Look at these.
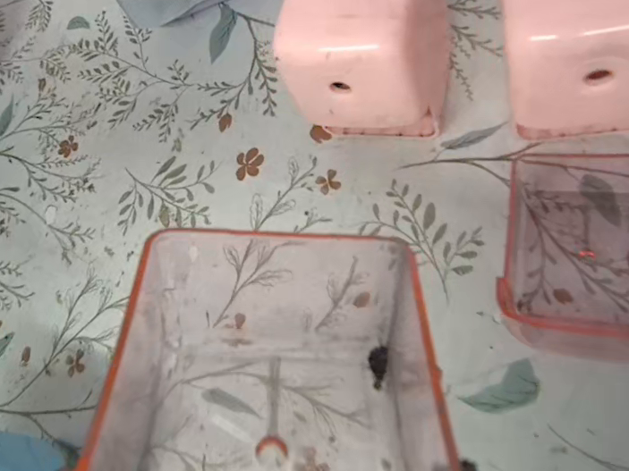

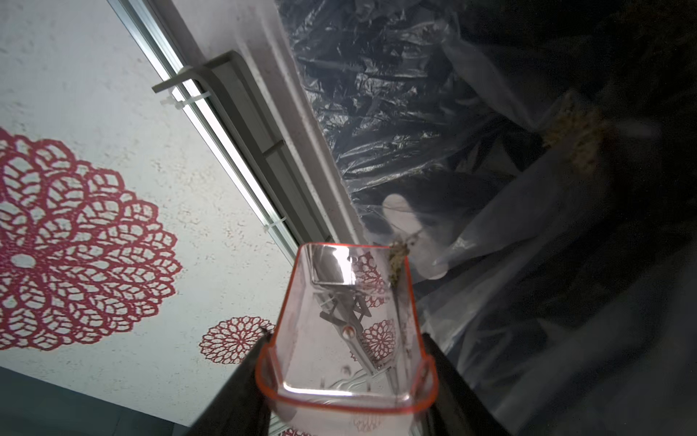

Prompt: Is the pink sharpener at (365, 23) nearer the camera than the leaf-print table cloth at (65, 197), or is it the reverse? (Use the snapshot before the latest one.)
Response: The pink sharpener is closer to the camera.

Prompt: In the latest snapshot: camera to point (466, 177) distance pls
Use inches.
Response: The camera is 7.9 inches from point (466, 177).

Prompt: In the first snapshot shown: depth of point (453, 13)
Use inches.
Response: Its depth is about 11.8 inches.

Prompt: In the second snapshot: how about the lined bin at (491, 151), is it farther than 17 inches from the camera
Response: No.

